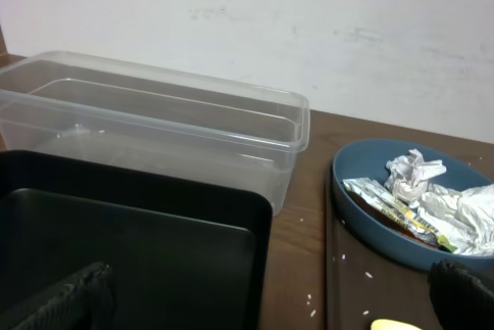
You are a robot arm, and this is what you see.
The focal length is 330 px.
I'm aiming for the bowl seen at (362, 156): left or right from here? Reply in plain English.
Aligning the TCP with the bowl seen at (362, 156) requires a shift to the right.
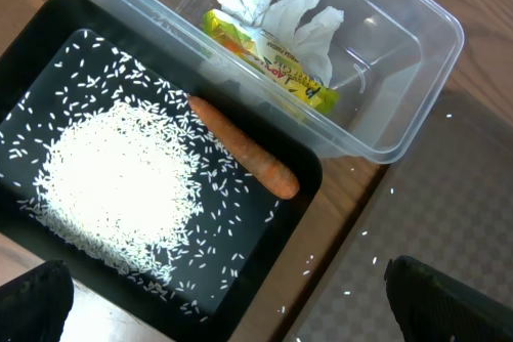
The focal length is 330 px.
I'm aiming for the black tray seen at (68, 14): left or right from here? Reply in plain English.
Aligning the TCP with the black tray seen at (68, 14) requires a shift to the left.
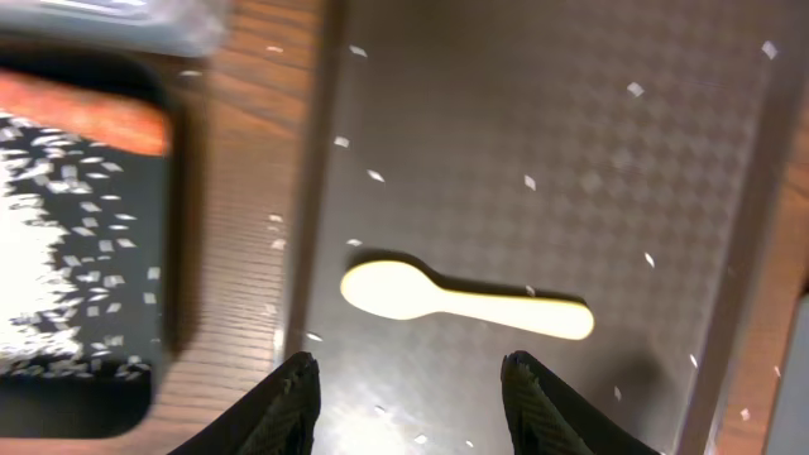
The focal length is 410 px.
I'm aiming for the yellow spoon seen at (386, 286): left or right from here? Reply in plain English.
Aligning the TCP with the yellow spoon seen at (386, 286) requires a shift to the left.
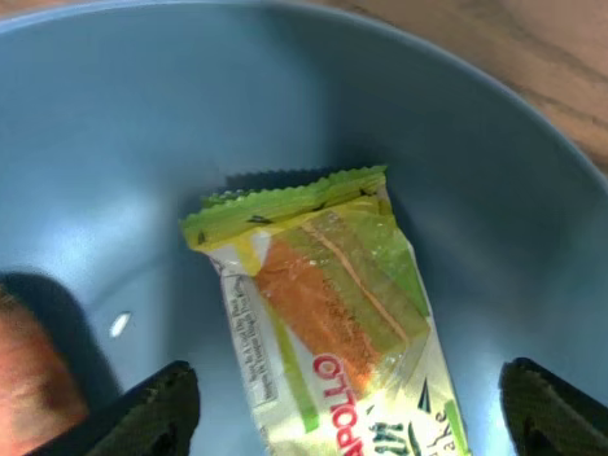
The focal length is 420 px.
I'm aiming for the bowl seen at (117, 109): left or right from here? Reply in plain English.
Aligning the TCP with the bowl seen at (117, 109) requires a shift to the left.
